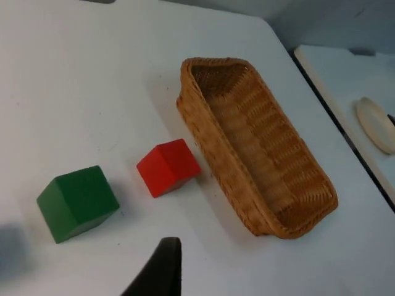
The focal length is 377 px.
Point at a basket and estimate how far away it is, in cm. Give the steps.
Position in the image: (215, 167)
Opposite edges: (191, 58), (306, 232)
Span in pixels = sqrt((306 - 191)**2 + (232 - 58)**2) = 209 px
Actual span ~ 30.1 cm
Distance from the camera = focal length * actual span / span in pixels = 377 * 30.1 / 209 = 54.3 cm
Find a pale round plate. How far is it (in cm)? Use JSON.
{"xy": [373, 123], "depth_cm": 114.6}
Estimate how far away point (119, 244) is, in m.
0.410
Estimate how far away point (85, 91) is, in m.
0.497
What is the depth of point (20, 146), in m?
0.401
